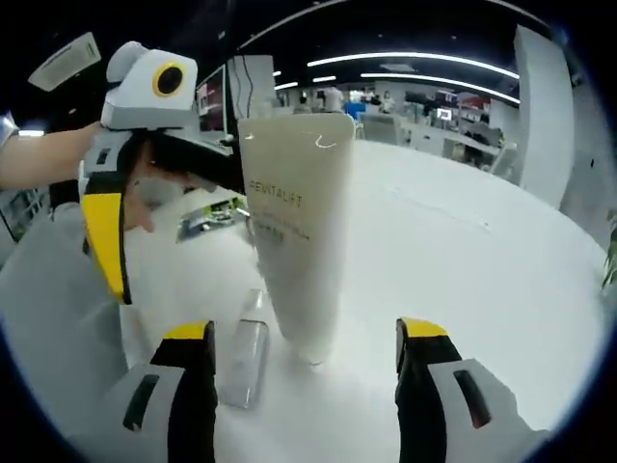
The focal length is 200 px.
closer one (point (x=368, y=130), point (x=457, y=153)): point (x=368, y=130)
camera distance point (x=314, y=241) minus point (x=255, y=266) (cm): -20.9
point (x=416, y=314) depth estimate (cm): 18.9
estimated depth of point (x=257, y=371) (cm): 14.3
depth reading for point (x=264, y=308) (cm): 21.7
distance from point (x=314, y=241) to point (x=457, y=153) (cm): 339.0
